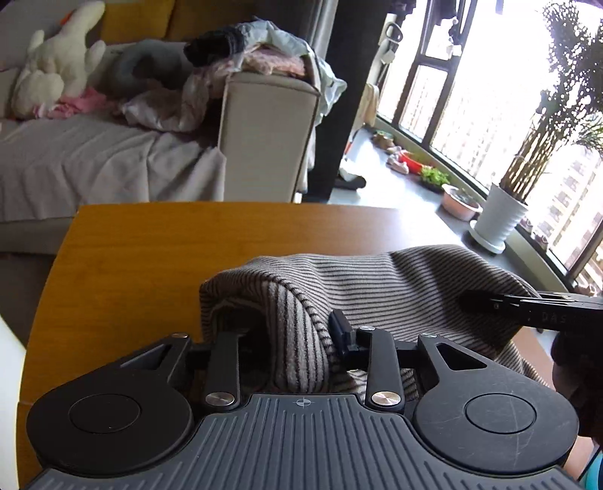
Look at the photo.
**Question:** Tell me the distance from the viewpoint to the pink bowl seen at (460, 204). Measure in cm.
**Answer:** 181 centimeters

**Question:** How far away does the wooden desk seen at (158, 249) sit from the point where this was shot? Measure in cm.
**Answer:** 27 centimeters

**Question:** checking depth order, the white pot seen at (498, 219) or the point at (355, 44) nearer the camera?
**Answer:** the point at (355, 44)

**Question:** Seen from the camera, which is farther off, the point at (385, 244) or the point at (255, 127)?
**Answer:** the point at (255, 127)

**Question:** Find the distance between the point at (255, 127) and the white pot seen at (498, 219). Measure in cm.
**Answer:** 159 centimeters

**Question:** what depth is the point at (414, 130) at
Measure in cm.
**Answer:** 286 centimeters

